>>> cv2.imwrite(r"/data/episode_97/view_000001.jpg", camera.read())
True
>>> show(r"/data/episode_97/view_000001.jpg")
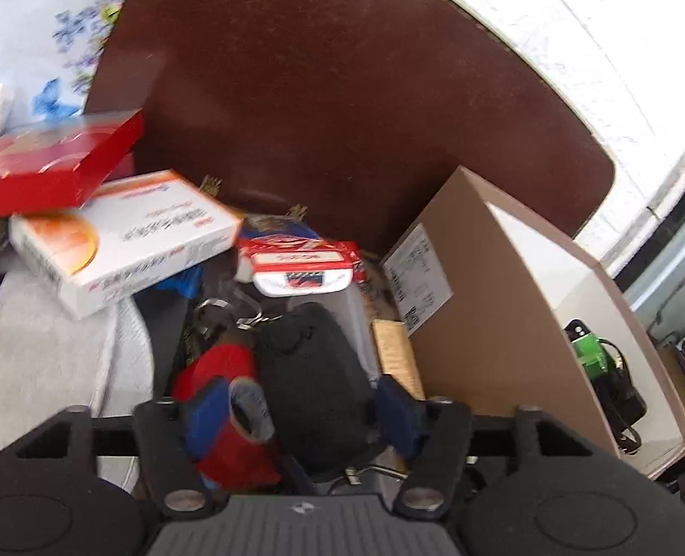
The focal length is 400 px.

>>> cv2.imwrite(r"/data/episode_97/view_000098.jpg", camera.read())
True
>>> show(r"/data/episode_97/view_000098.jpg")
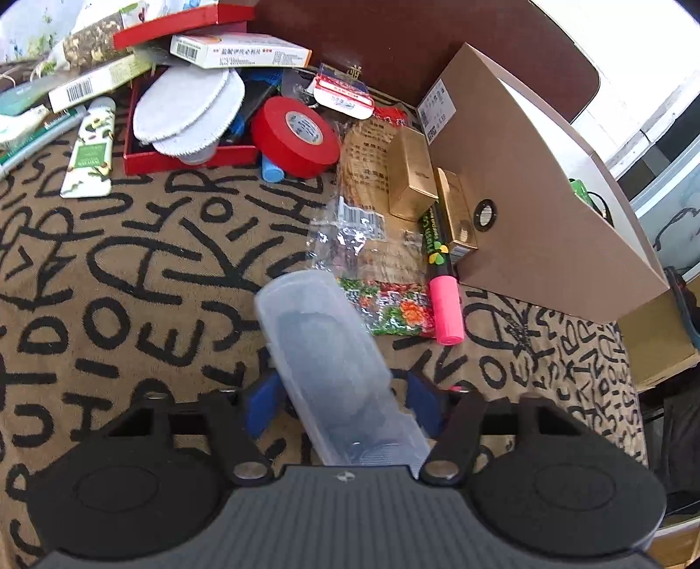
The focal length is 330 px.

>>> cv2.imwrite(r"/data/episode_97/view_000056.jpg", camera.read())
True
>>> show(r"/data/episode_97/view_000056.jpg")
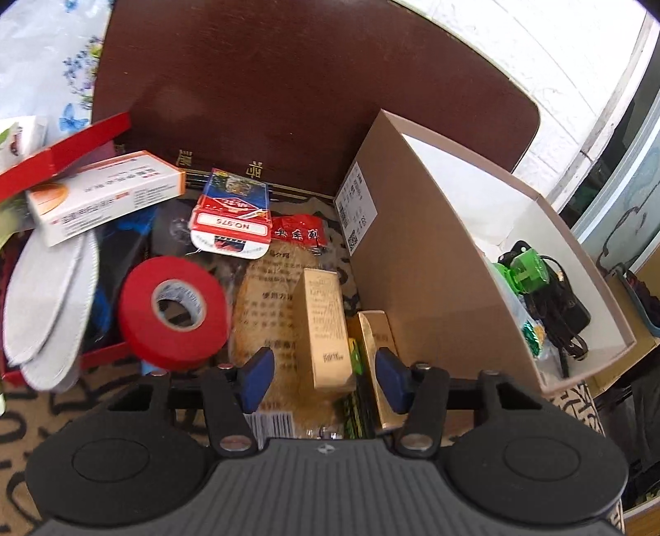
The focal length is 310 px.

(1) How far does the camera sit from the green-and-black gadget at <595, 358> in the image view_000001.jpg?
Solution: 33.2 centimeters
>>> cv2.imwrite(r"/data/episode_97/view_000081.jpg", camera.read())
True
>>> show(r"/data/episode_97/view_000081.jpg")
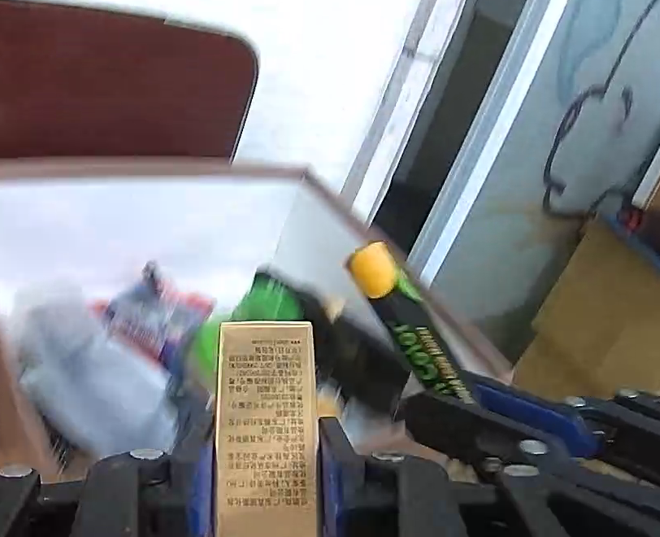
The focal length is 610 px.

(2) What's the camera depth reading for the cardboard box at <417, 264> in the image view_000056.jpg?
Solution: 18.5 centimeters
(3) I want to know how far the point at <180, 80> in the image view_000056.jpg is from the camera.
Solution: 20.5 centimeters
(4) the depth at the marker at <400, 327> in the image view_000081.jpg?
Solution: 19.0 centimeters
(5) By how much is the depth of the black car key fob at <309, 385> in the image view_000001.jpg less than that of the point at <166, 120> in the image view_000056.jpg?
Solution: 6.8 centimeters
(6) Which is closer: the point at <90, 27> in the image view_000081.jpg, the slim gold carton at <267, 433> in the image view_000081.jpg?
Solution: The slim gold carton at <267, 433> in the image view_000081.jpg
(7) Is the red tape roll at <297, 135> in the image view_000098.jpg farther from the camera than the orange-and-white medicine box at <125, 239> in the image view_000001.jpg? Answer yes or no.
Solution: Yes
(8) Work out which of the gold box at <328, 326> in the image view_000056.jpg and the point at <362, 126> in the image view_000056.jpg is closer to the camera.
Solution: The gold box at <328, 326> in the image view_000056.jpg
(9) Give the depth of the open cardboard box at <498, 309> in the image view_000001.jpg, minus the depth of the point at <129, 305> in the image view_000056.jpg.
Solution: 9.4 centimeters
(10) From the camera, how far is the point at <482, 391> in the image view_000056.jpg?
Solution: 7.9 centimeters
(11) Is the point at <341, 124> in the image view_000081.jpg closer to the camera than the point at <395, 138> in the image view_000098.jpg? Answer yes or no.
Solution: No
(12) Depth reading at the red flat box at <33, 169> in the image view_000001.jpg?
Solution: 12.2 centimeters
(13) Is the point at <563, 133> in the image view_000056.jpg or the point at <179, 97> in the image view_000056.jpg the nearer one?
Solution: The point at <179, 97> in the image view_000056.jpg
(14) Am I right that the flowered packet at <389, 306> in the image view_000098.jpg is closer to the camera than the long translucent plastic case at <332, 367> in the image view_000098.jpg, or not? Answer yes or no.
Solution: No
